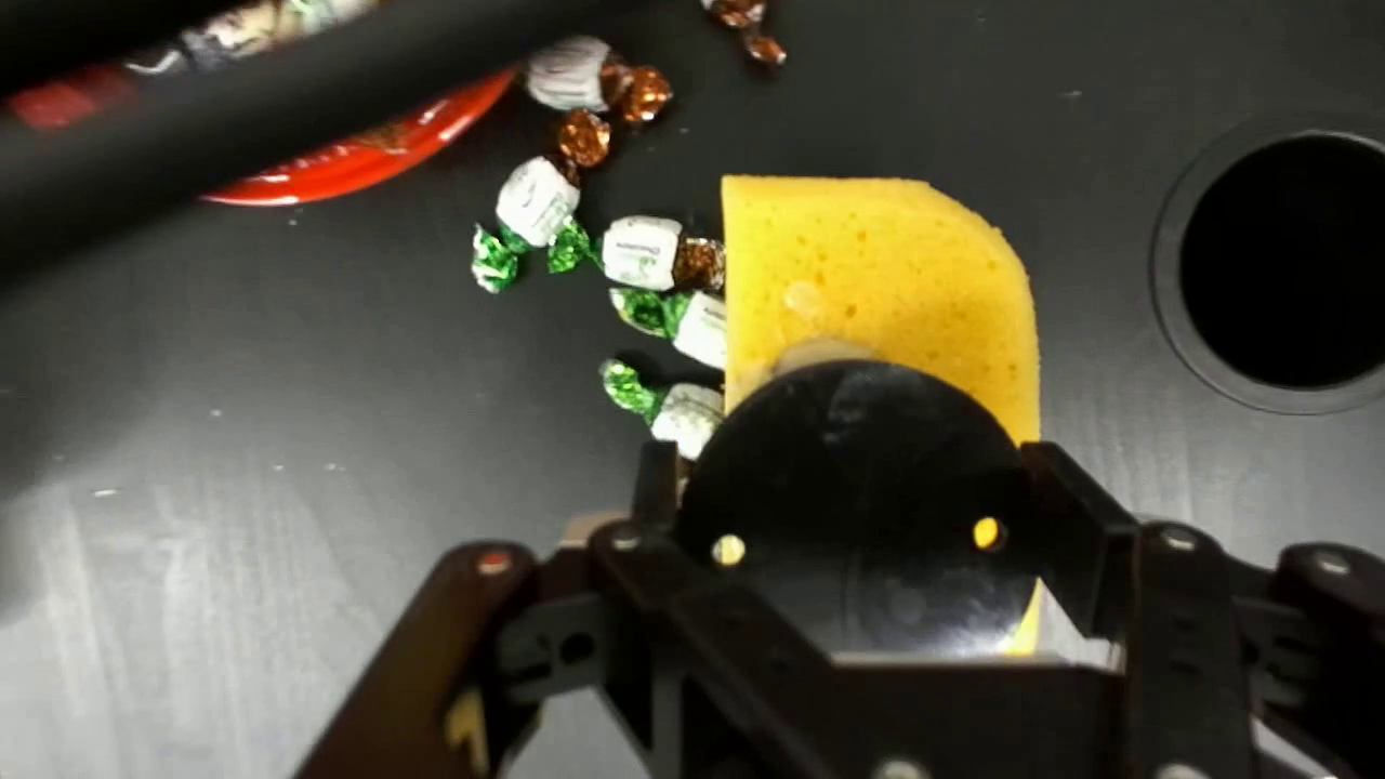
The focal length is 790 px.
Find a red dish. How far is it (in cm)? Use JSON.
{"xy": [333, 171], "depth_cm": 20.7}
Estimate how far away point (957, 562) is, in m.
0.144
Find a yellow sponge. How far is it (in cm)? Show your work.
Pixel: (868, 266)
Endpoints: (727, 306), (1033, 312)
Apparent span = √((1033 − 727)² + (312 − 306)²) = 306 px
Real span ≈ 6.5 cm
Depth = focal length × real span ÷ apparent span = 790 × 6.5 ÷ 306 = 16.8 cm
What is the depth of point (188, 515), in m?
0.260
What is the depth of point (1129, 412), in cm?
23.8
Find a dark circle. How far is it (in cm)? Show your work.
Pixel: (1281, 268)
Endpoints: (1282, 141), (1282, 386)
Apparent span = 386 − 141 = 245 px
Real span ≈ 7.1 cm
Depth = focal length × real span ÷ apparent span = 790 × 7.1 ÷ 245 = 22.9 cm
